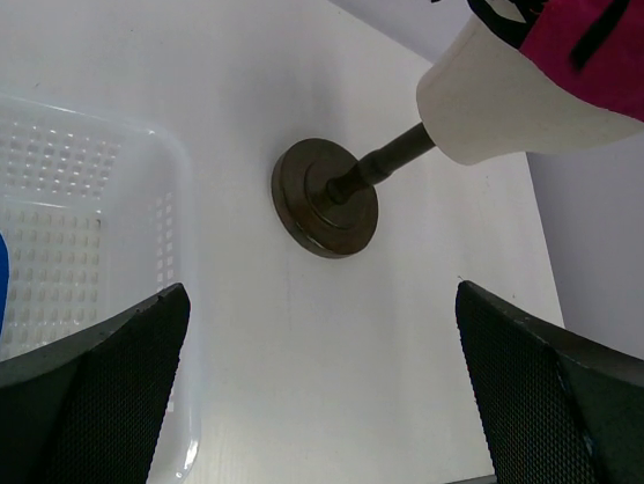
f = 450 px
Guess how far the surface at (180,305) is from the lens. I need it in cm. 14.2 cm
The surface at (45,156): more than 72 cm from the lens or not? no
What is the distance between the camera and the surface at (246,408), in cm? 43.6 cm
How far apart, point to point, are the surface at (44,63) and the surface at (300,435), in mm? 436 mm
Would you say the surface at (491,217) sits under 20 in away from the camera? no
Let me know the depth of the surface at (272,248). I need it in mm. 509 mm
